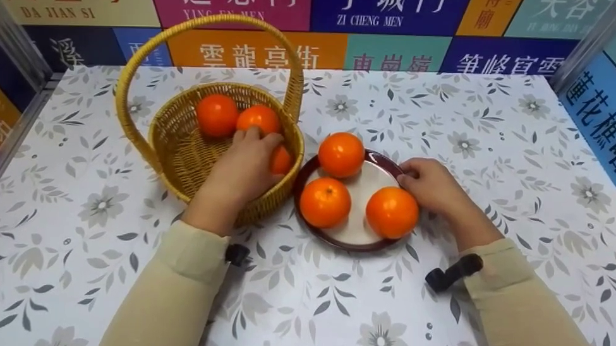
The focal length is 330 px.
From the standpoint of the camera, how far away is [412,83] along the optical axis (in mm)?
768

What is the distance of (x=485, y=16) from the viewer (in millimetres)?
690

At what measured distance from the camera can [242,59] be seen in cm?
75.7

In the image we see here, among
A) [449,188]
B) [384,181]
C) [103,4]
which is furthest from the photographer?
[103,4]

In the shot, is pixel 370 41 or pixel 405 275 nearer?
pixel 405 275

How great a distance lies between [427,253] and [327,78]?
17.27 inches

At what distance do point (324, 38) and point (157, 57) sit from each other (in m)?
0.376

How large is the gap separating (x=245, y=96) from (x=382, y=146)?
0.916 ft

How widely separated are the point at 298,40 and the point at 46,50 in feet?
1.819

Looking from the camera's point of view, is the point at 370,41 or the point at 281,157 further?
the point at 370,41

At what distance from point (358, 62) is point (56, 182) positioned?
64.5 cm

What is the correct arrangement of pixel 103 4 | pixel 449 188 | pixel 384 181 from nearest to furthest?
pixel 449 188
pixel 384 181
pixel 103 4

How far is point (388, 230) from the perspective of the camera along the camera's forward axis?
19.28 inches

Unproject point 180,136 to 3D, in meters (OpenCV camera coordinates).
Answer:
(-0.239, -0.068, 0.620)

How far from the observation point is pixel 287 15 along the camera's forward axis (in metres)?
0.681

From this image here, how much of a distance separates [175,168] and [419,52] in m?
0.582

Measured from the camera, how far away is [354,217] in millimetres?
538

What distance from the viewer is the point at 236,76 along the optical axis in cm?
75.5

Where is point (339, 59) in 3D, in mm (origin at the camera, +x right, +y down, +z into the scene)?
(72, -258, 761)

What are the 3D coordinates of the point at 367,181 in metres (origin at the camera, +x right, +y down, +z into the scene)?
(0.105, 0.016, 0.588)

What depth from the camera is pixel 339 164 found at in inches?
21.68

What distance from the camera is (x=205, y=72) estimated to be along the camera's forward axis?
29.72 inches
